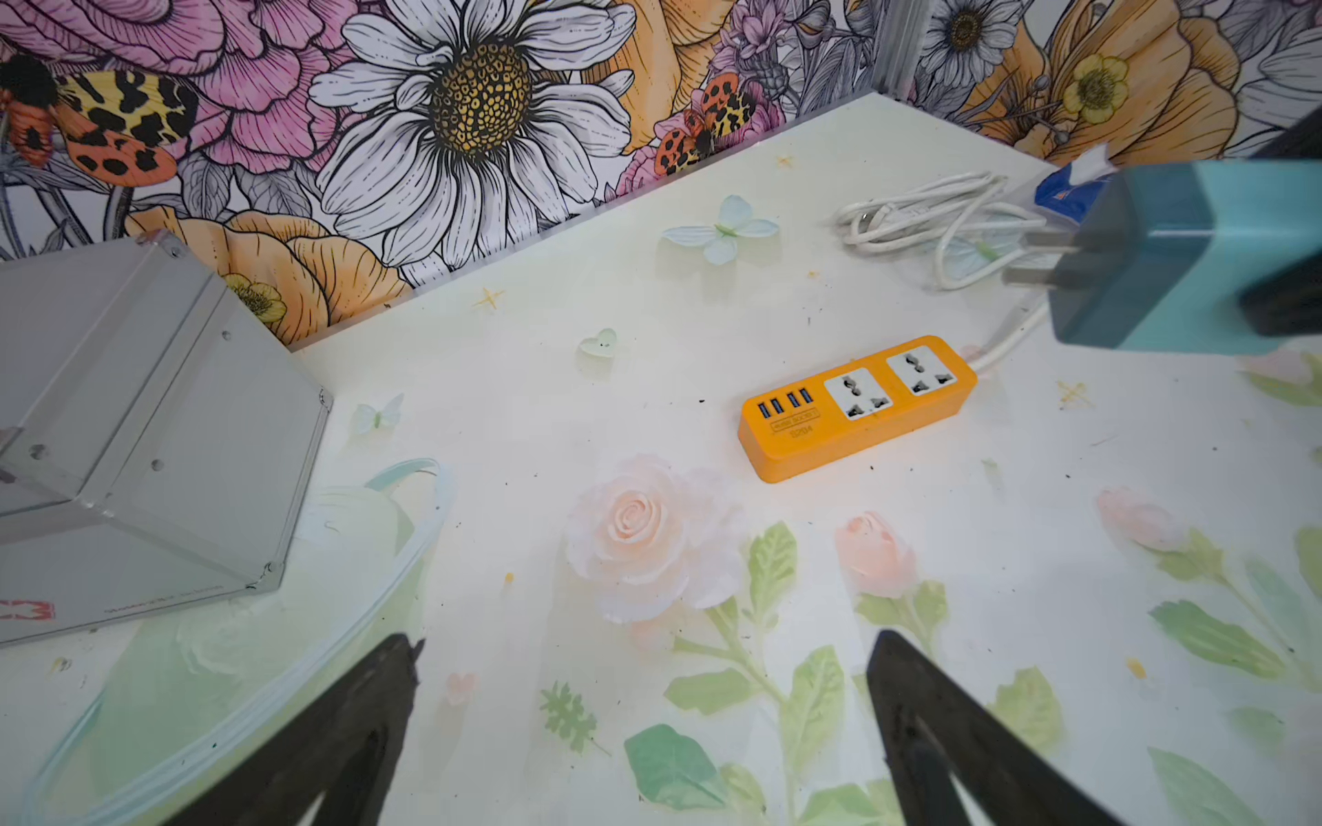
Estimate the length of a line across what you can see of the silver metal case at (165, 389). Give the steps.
Real size ≈ 21.5 cm
Opposite edges: (165, 239), (165, 608)
Size in the image = 608 - 239 = 369 px
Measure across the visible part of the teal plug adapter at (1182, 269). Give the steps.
Real size ≈ 4.4 cm
Opposite edges: (1182, 164), (1182, 352)
Size in the image = 352 - 164 = 188 px
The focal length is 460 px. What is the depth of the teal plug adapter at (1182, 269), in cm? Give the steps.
Distance from the camera = focal length * real size / size in the image = 460 * 4.4 / 188 = 10.8 cm
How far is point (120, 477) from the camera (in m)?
0.230
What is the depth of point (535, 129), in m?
0.482
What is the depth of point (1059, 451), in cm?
31.5
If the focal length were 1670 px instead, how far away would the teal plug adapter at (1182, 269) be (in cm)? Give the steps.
Distance from the camera = focal length * real size / size in the image = 1670 * 4.4 / 188 = 39.1 cm
